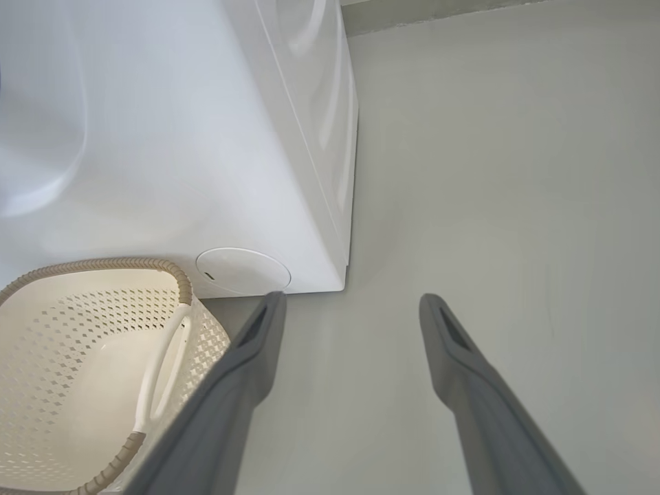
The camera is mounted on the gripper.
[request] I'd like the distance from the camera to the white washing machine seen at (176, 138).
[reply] The white washing machine seen at (176, 138) sits about 0.233m away.
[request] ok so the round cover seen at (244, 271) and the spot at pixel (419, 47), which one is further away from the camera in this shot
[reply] The spot at pixel (419, 47) is more distant.
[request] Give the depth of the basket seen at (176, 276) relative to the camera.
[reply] I'd estimate 0.326m.
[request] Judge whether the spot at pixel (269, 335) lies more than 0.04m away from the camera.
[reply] yes
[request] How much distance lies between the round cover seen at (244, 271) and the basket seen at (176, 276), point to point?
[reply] 0.074m
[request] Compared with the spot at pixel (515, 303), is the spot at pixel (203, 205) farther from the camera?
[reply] no
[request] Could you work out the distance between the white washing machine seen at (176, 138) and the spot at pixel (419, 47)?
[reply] That's roughly 0.662m.
